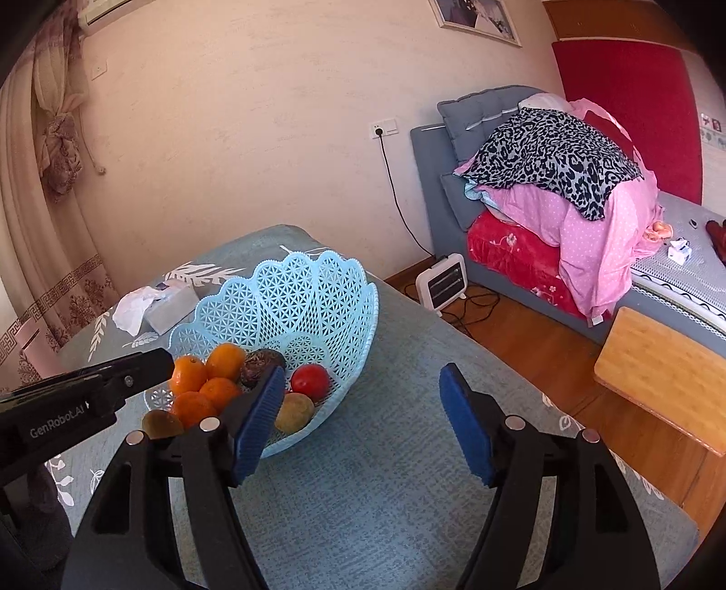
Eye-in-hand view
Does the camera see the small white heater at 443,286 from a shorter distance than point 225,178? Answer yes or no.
no
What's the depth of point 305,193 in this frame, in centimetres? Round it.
124 cm
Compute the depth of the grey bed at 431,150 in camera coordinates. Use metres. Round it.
1.34 m
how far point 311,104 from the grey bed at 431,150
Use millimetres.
682 mm
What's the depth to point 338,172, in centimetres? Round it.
127 cm
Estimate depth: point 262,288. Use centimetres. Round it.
28 cm
